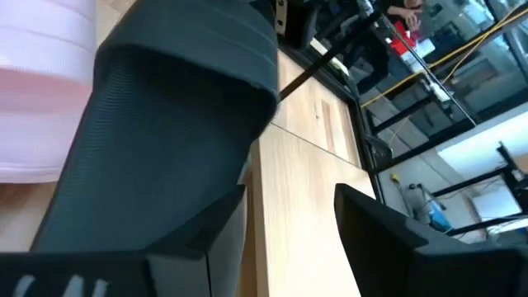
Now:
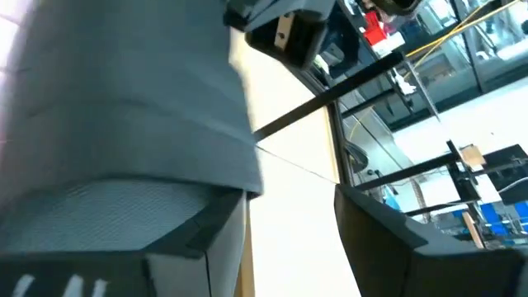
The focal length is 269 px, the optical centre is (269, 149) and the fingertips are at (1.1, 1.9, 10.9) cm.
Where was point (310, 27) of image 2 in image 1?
[301, 9]
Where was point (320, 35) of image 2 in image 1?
[312, 16]
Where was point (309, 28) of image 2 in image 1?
[302, 7]
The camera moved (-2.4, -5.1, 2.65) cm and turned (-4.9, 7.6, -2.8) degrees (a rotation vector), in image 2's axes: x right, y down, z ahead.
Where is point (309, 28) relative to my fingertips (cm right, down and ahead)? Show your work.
Same point in image 1: (302, 7)
Lens distortion: small
Corrected for the turn = (302, 7) rotated by (4.9, -7.6, 2.8) degrees = (275, -21)
Parallax in y = -21 - 28 = -49 px
Pixels from centre = -21 - 149 = -170 px
Depth = (focal length · move down - pixels from centre · move ahead) / parallax = (269 · (-5.1) - (-170) · 2.65) / (-49) = (-1371.9 - (-450.5)) / (-49) = -921.4 / (-49) = 18.8 cm
Right of the camera = (x - centre x) · depth / focal length = (309 - 269) · 18.8 / 269 = 2.8 cm
Down from the camera = (y - centre y) · depth / focal length = (28 - 149) · 18.8 / 269 = -8.5 cm
Offset = (right, down, depth) - fingertips = (2.8, -8.5, 18.8) - (1.1, 1.9, 10.9) = (1.7, -10.4, 7.9) cm
Between the fingers? no
